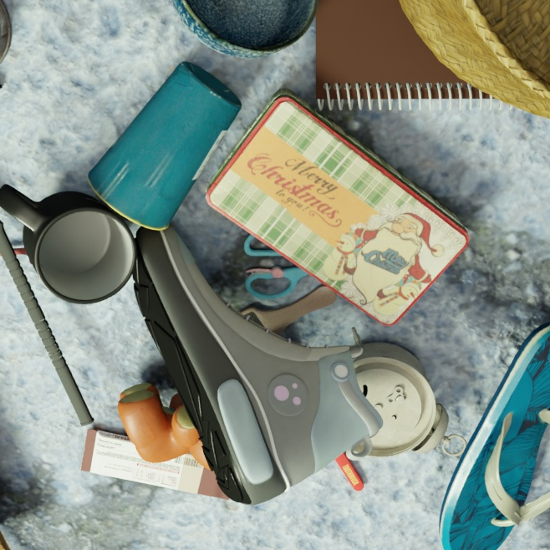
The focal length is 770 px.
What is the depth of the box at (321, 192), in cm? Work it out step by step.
Opposite edges: (238, 142), (432, 285)
Actual size across the view: about 20.4 cm
Size in pixels = sqrt((432 - 238)^2 + (285 - 142)^2) = 241 px
Distance from the camera = focal length * actual size / size in pixels = 770 * 20.4 / 241 = 65.2 cm
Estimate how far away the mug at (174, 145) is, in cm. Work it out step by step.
Opposite edges: (225, 85), (118, 214)
Actual size across the view: about 13.6 cm
Size in pixels = sqrt((225 - 118)^2 + (214 - 85)^2) = 168 px
Distance from the camera = focal length * actual size / size in pixels = 770 * 13.6 / 168 = 62.3 cm
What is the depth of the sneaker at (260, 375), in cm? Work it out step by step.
Opposite edges: (142, 228), (265, 500)
Actual size across the view: about 25.8 cm
Size in pixels = sqrt((265 - 142)^2 + (500 - 228)^2) = 299 px
Distance from the camera = focal length * actual size / size in pixels = 770 * 25.8 / 299 = 66.4 cm
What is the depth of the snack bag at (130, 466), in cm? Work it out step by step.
Opposite edges: (80, 466), (227, 499)
Actual size across the view: about 15.6 cm
Size in pixels = sqrt((227 - 80)^2 + (499 - 466)^2) = 151 px
Distance from the camera = focal length * actual size / size in pixels = 770 * 15.6 / 151 = 79.5 cm
